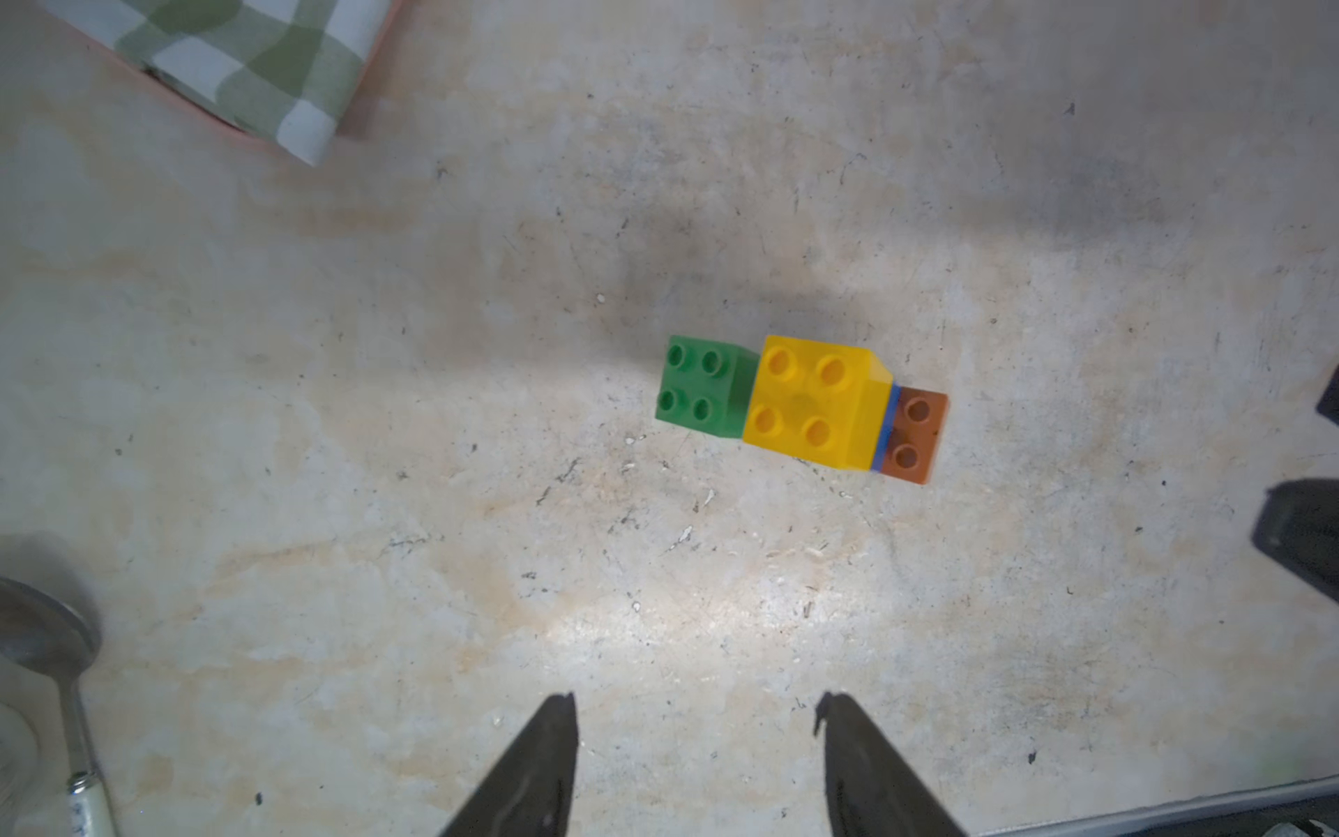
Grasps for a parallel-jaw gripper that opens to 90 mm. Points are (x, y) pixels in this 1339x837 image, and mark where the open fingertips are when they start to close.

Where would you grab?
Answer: [[826, 495], [868, 331]]

